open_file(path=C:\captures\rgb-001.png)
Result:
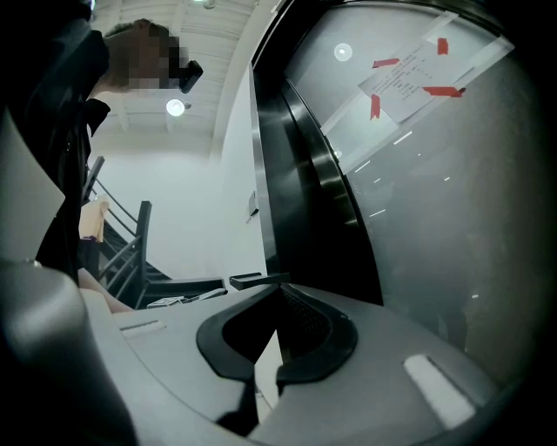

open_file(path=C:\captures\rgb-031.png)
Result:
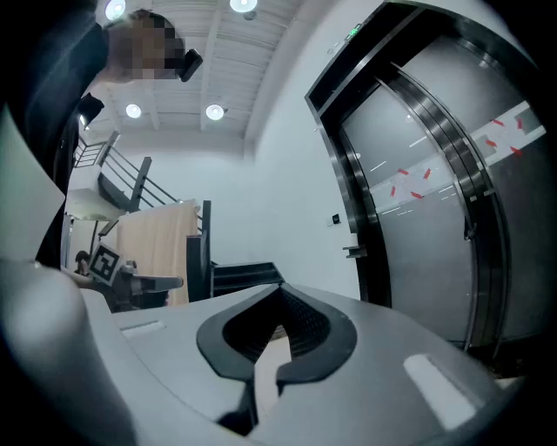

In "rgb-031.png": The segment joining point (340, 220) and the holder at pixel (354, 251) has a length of 0.33 meters.
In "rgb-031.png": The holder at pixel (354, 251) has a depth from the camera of 0.99 meters.
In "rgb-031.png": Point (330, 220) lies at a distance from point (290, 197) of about 0.90 meters.
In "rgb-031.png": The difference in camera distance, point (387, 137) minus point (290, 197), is -1.22 meters.
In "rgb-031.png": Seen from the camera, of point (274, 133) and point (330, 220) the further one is point (274, 133).
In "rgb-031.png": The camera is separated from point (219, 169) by 4.08 meters.
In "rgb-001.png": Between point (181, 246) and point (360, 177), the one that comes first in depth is point (360, 177).
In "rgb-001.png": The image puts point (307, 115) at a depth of 0.51 meters.
